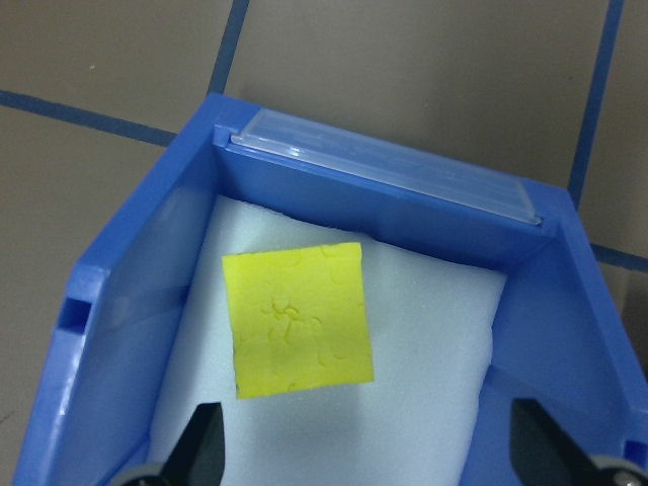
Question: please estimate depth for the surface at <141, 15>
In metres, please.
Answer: 0.292

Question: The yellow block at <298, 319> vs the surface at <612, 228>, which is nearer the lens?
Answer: yellow block at <298, 319>

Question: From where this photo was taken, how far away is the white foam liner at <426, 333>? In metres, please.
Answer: 0.259

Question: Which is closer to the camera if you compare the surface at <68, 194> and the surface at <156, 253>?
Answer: surface at <156, 253>

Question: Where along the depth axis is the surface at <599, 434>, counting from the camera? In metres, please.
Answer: 0.167

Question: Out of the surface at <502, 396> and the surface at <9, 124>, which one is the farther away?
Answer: surface at <9, 124>

